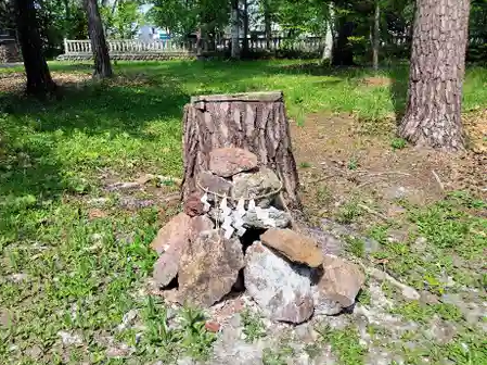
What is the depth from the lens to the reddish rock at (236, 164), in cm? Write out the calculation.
Opposite edges: (208, 165), (258, 160)
Physical size across the line of sight ≈ 37.0 cm
Size in pixels = √((258 - 208)² + (165 - 160)²) = 50 px
Focal length ≈ 400 px
Distance = focal length × physical size / size in pixels = 400 × 37.0 / 50 = 296.0 cm
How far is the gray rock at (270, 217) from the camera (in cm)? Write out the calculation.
Opposite edges: (243, 217), (291, 218)
Physical size across the line of sight ≈ 33.1 cm
Size in pixels = √((291 - 243)² + (218 - 217)²) = 48 px
Distance = focal length × physical size / size in pixels = 400 × 33.1 / 48 = 275.8 cm
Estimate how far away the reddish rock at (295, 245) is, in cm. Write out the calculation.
Opposite edges: (260, 235), (323, 260)
Physical size across the line of sight ≈ 43.0 cm
Size in pixels = √((323 - 260)² + (260 - 235)²) = 68 px
Distance = focal length × physical size / size in pixels = 400 × 43.0 / 68 = 252.9 cm
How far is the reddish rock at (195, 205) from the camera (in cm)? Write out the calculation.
Opposite edges: (193, 191), (193, 216)
Physical size across the line of sight ≈ 19.4 cm
Size in pixels = 216 - 191 = 25 px
Distance = focal length × physical size / size in pixels = 400 × 19.4 / 25 = 310.4 cm
